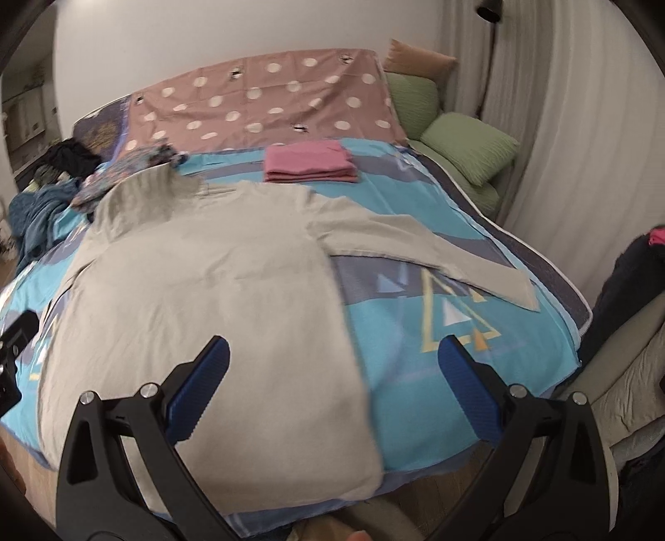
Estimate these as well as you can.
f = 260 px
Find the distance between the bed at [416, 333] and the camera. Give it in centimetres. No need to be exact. 26 cm
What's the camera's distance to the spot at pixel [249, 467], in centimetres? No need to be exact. 16 cm
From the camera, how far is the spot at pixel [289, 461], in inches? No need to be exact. 7 in
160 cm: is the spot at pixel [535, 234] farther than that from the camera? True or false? False
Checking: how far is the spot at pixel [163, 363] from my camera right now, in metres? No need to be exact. 0.21 m
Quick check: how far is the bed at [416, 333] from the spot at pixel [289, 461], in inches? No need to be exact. 7 in
